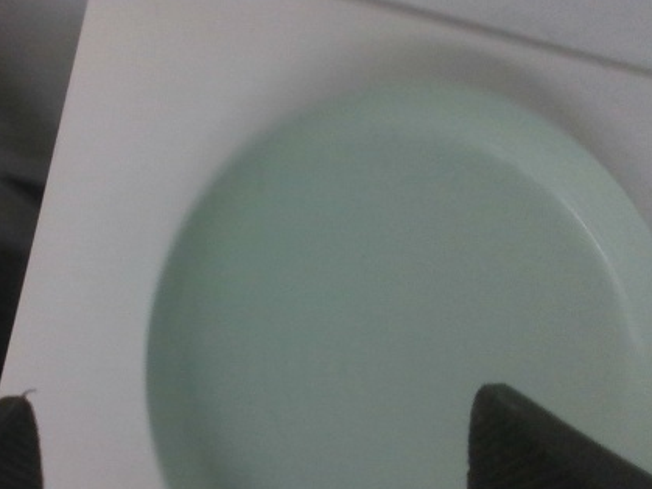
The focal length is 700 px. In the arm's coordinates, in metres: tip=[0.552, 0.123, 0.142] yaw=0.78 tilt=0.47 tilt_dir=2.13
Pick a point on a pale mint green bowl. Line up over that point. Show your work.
Pale mint green bowl: pixel (414, 260)
Spot straight below the gripper: (209, 375)
Error right in the picture ≈ 0.079 m
Error up in the picture ≈ 0.039 m
Picture right, in the arm's axes = (cos(yaw), sin(yaw)) = (cos(0.78), sin(0.78)) = (0.711, 0.703)
Picture up, in the arm's axes = (-sin(yaw), cos(yaw)) = (-0.703, 0.711)
Move = error right · picture right + error up · picture up = 0.079 · (0.711, 0.703) + 0.039 · (-0.703, 0.711) = (0.029, 0.083) m
New position = tip + move = (0.552, 0.123) + (0.029, 0.083) = (0.581, 0.206) m
Length of the move = √(0.029² + 0.083²) = 0.088 m
Lined up already (within 0.02 m)? 0.088 ≥ 0.02, so no
